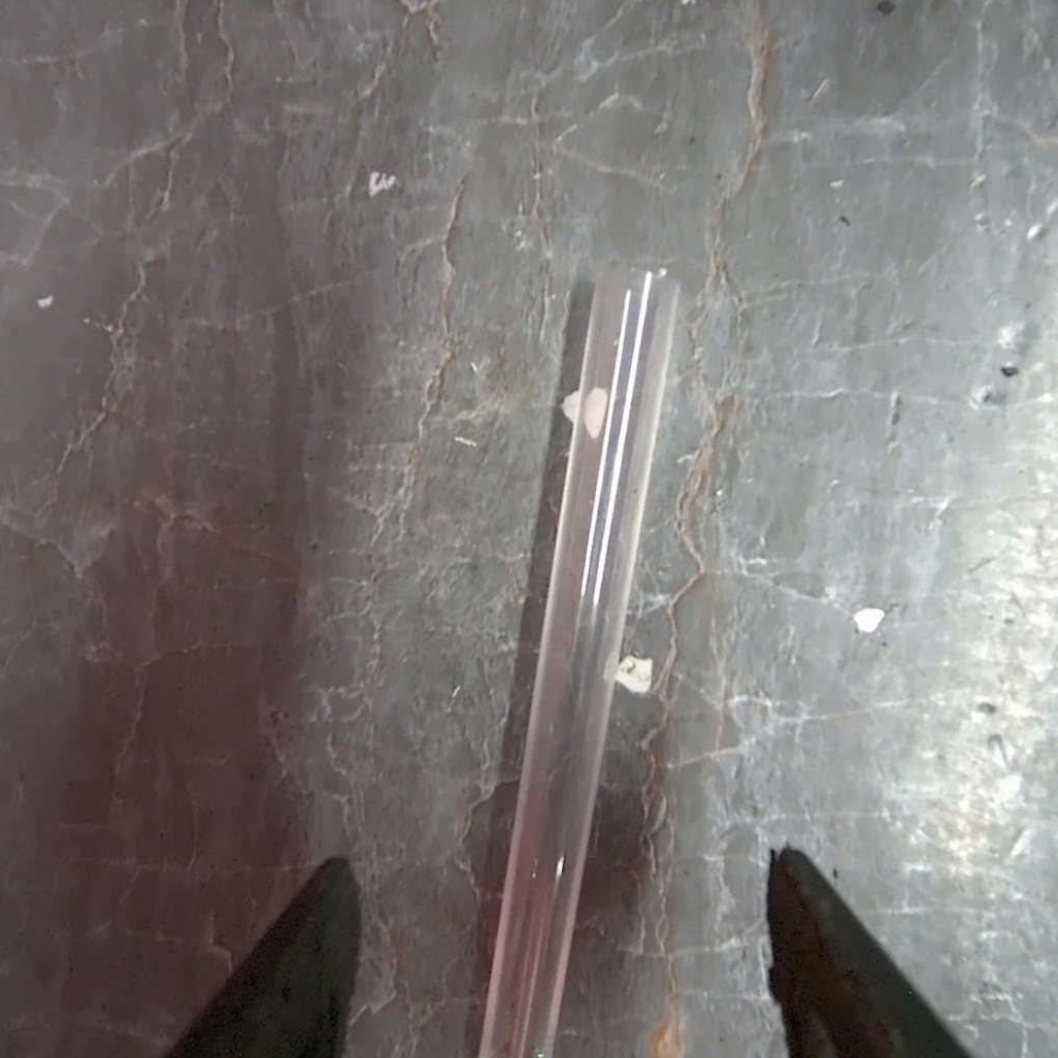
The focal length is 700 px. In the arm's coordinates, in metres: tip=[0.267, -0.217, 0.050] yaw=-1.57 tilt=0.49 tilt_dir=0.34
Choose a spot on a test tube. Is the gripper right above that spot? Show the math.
Test tube: at (629, 335)
Going straight down, the gripper lands at: (604, 773)
Offset right in the image ≈ 0.005 m
Offset up in the image ≈ 0.079 m
Image right, in the arm's axes = (cos(yaw), sin(yaw)) = (cos(-1.57), sin(-1.57)) = (0.001, -1.000)
Image up, in the arm's axes = (-sin(yaw), cos(yaw)) = (1.000, 0.001)
Move = offset right × image right + offset up × image up = 0.005 × (0.001, -1.000) + 0.079 × (1.000, 0.001) = (0.079, -0.005) m
Target = tip + move = (0.267, -0.217) + (0.079, -0.005) = (0.346, -0.222) m
Distance to move = √(0.079² + (-0.005)²) = 0.079 m
Lined up (within 0.02 m)? 0.079 ≥ 0.02, so no
